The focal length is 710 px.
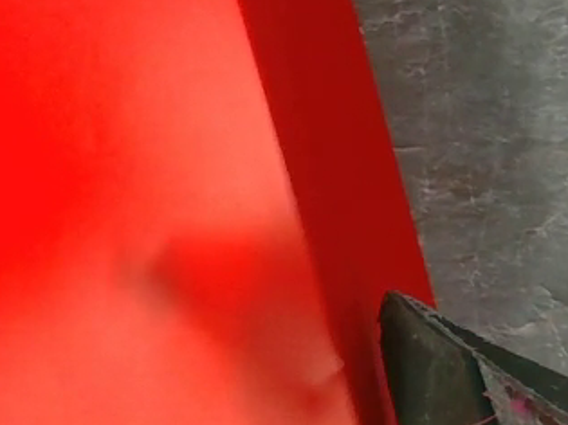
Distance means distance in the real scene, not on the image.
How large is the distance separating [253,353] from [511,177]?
0.085 meters

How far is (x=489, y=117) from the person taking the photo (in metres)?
0.190

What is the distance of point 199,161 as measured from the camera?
147 millimetres

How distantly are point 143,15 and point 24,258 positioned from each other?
7.2cm

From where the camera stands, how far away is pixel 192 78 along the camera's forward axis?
0.479 feet

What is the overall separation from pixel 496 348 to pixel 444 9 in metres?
0.106

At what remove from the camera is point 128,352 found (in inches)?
6.49

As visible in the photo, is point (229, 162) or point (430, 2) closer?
point (229, 162)

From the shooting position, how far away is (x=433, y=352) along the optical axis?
12.4 cm

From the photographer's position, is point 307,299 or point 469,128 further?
point 469,128

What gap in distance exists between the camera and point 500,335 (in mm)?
195

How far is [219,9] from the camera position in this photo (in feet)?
0.464

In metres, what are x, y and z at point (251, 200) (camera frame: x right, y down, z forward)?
(-0.007, -0.002, 0.142)

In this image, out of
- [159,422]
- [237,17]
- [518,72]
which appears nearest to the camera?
[237,17]

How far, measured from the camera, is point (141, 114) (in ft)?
0.504

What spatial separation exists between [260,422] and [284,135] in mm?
60

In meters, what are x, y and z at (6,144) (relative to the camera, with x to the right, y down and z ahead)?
(-0.072, -0.018, 0.177)

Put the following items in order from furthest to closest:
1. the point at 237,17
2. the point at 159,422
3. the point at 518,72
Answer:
the point at 518,72 > the point at 159,422 > the point at 237,17

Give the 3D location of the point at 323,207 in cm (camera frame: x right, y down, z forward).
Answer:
(0.8, -0.1, 14.5)

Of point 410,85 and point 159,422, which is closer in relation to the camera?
point 159,422

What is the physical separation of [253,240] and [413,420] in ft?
0.149

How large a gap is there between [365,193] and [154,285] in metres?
0.052

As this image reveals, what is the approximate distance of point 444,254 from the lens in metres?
0.199
